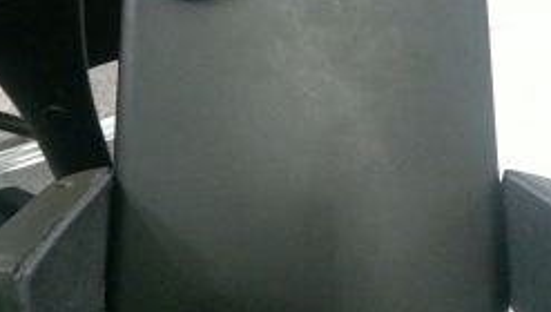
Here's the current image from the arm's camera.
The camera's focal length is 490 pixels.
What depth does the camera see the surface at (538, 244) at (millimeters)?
77 millimeters.
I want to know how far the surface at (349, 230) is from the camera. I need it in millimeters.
80 millimeters.
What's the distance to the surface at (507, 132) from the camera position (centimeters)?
26.7 centimeters.
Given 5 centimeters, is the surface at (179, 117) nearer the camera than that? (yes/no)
No.
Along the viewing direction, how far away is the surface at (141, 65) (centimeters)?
8.6 centimeters.
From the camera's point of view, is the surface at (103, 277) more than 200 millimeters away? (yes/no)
No.
